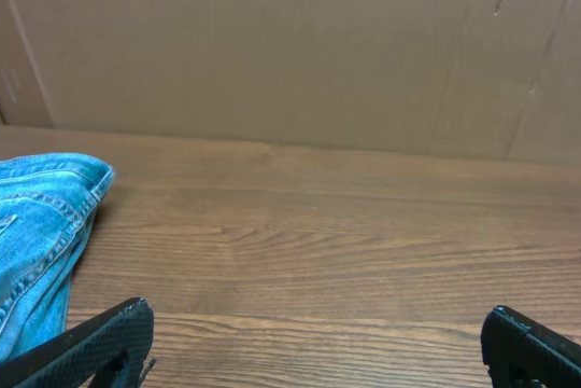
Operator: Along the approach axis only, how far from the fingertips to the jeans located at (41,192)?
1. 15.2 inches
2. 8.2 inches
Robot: 2
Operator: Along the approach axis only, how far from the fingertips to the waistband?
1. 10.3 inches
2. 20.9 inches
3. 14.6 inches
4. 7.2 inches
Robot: 1
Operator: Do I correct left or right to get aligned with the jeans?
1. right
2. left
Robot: 2
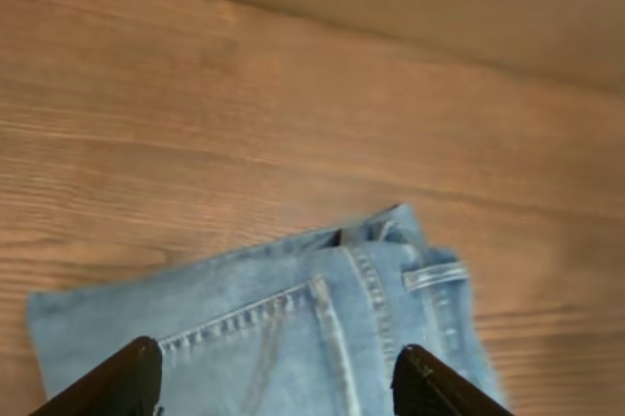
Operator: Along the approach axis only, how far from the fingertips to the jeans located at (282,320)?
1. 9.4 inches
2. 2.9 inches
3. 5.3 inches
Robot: 3
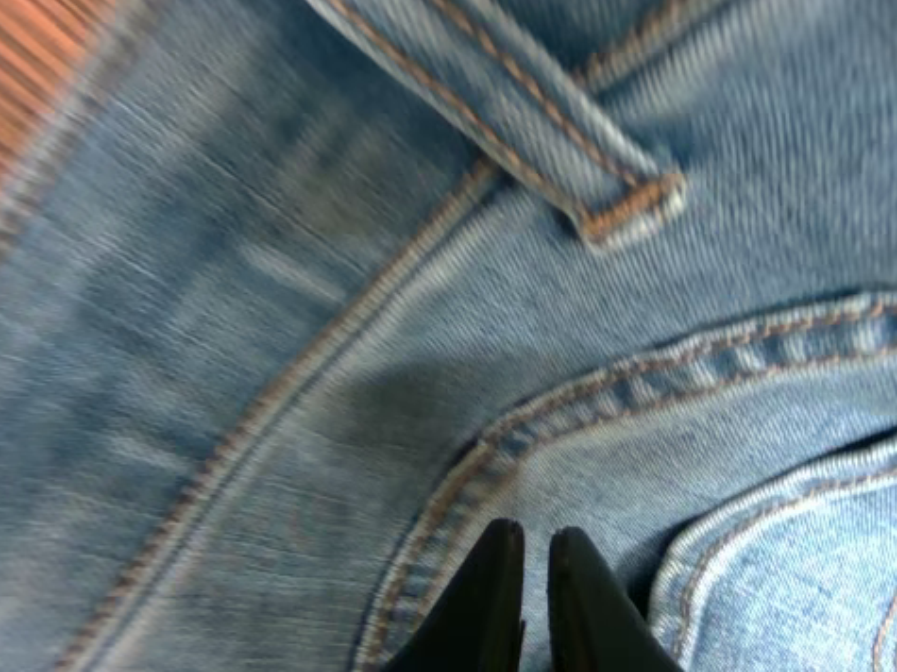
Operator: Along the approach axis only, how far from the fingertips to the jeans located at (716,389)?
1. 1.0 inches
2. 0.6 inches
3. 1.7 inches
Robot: 3
